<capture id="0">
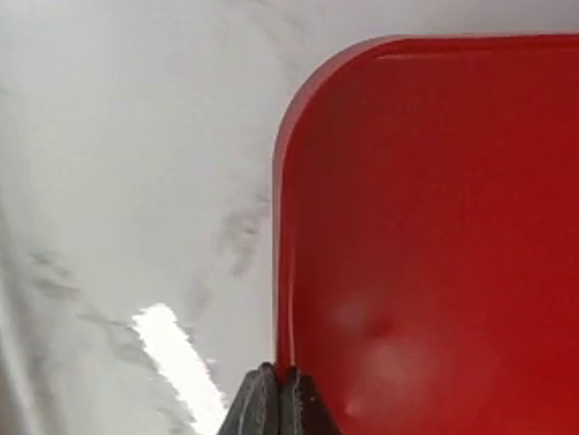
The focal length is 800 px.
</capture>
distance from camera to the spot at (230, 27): 234mm
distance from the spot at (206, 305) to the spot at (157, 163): 45mm
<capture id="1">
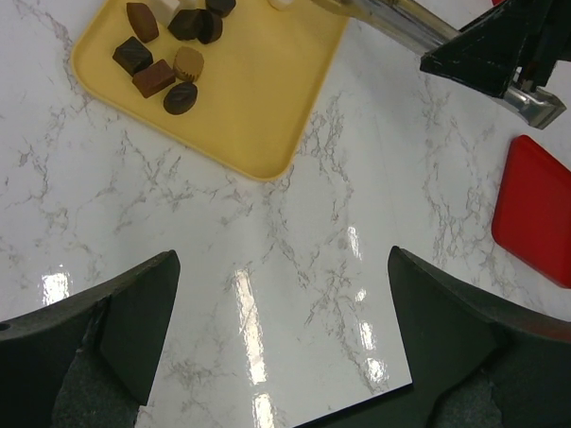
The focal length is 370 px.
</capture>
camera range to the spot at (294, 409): 360mm
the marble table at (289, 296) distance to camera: 375mm
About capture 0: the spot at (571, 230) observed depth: 204mm
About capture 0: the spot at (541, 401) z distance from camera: 213mm
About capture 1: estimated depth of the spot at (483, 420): 77mm
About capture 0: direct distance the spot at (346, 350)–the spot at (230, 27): 99mm
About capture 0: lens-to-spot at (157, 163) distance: 241mm
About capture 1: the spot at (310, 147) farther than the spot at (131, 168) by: 79mm
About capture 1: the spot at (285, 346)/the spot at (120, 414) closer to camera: The spot at (120, 414)
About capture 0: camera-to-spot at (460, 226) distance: 202mm
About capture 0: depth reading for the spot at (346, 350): 208mm
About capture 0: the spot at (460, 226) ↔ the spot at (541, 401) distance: 55mm
